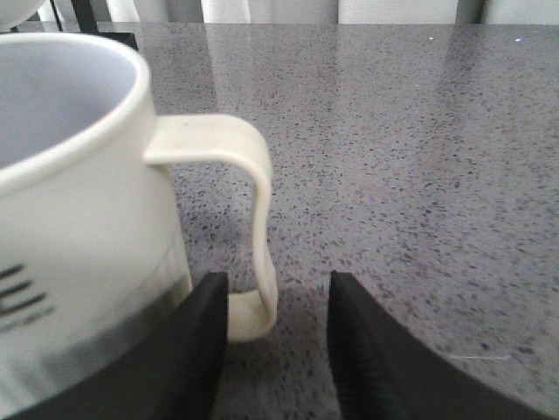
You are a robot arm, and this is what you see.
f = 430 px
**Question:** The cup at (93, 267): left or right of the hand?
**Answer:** left

